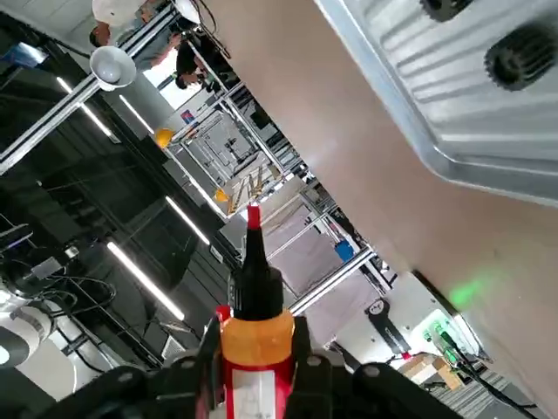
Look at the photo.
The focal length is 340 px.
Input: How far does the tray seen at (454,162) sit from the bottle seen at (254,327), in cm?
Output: 19.9 cm
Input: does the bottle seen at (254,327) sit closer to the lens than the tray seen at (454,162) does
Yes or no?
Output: Yes
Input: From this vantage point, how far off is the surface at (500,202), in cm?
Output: 24.2 cm
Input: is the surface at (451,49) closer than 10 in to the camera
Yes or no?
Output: Yes
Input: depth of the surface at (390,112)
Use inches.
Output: 10.3 in
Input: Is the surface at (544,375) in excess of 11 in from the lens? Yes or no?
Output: Yes
